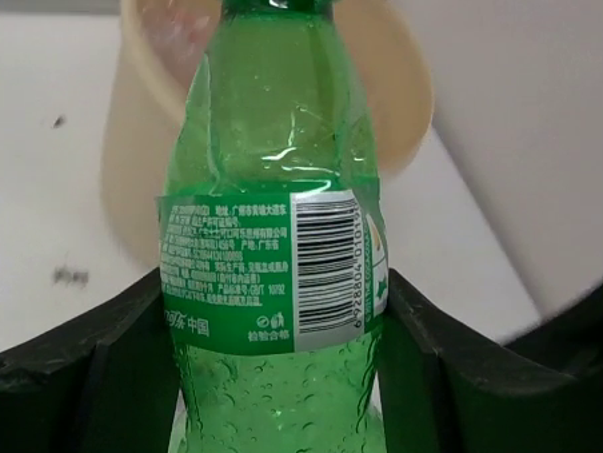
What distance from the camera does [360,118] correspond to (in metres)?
0.12

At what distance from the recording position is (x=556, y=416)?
0.146ft

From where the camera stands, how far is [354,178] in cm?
11.0

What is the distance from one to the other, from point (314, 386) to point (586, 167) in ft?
2.13

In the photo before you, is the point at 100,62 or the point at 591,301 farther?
the point at 100,62

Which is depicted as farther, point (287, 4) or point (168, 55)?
point (168, 55)

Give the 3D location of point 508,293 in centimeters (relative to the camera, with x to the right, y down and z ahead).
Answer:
(28.1, 9.0, 70.8)

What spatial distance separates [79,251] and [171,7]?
0.23m

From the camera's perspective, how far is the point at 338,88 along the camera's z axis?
11.4 centimetres

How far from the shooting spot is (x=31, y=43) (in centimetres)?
55.3

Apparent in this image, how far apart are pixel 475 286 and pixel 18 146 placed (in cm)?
55.6

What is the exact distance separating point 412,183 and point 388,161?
0.36 m

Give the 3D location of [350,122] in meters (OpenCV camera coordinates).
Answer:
(0.011, -0.023, 0.114)

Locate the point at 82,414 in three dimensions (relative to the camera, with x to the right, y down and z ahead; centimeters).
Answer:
(-3.2, 2.7, 7.6)

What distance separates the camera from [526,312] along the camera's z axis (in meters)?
0.71

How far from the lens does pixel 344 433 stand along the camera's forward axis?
0.12 metres

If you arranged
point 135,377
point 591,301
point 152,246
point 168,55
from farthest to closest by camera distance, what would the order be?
point 152,246 > point 168,55 > point 591,301 > point 135,377

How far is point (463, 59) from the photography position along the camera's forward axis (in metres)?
0.77

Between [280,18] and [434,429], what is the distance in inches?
3.43

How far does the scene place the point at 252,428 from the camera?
0.11 meters

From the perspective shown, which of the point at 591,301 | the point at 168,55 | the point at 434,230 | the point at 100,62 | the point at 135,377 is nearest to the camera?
the point at 135,377

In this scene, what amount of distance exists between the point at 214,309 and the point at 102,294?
40.0 cm
